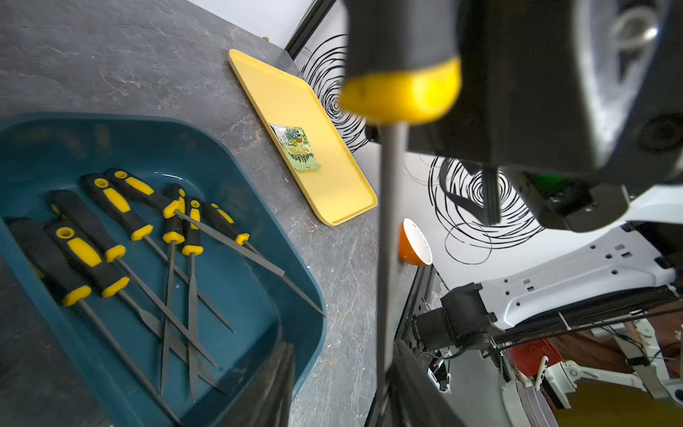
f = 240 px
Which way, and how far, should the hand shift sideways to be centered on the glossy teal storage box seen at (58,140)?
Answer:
Approximately 8.0 in to the left.
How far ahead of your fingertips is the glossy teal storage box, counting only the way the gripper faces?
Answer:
4.5 in.
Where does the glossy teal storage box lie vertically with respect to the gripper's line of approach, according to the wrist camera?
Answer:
Target offset 2.2 in up.
